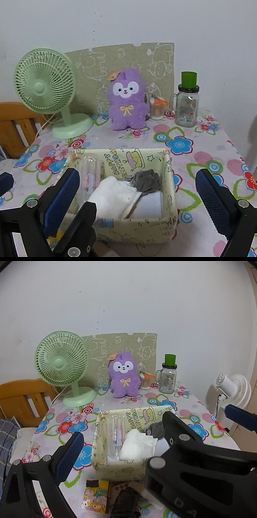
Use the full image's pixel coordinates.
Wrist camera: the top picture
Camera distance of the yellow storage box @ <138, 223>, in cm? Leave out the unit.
17.2
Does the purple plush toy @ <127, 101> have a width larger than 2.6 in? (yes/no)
yes
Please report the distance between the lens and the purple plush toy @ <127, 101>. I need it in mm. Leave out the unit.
524
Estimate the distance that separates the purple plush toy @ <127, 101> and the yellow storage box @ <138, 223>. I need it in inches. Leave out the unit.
16.1
